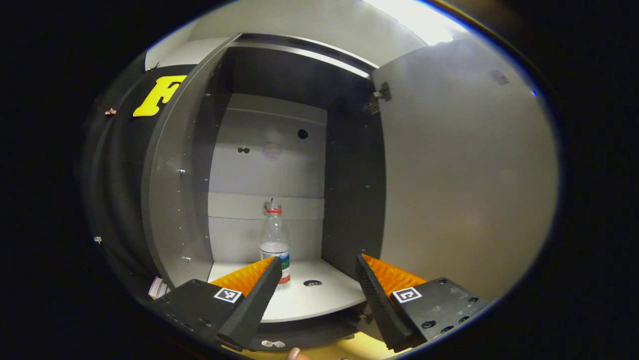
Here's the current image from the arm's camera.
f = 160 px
- pixel x=245, y=72 z-depth (m): 0.291
- pixel x=248, y=102 z-depth (m): 0.444
- pixel x=268, y=109 z-depth (m): 0.472
